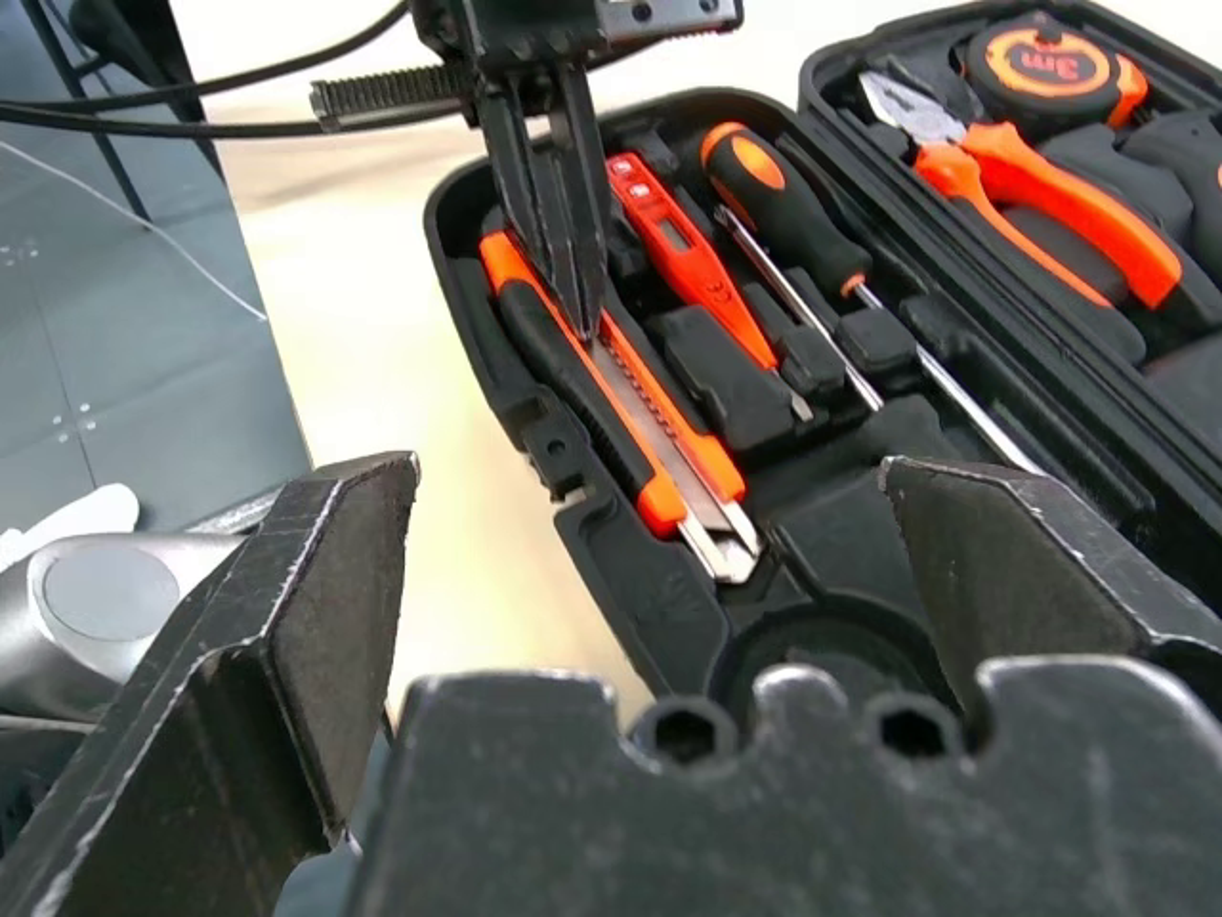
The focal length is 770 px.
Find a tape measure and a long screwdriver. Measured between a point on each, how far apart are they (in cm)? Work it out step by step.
Tape measure: pixel (1041, 77), depth ≈ 28.2 cm
Long screwdriver: pixel (766, 195), depth ≈ 25.9 cm
Offset across the image ≈ 11.9 cm
Depth offset = 28.2 − 25.9 = 2.3 cm
Total distance = √(offset across the image² + depth offset²) = √(11.9² + 2.3²) = 12.1 cm
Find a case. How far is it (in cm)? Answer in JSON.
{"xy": [829, 600], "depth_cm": 18.5}
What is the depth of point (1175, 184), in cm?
25.2
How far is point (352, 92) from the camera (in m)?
0.244
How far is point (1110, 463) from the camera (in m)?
0.200
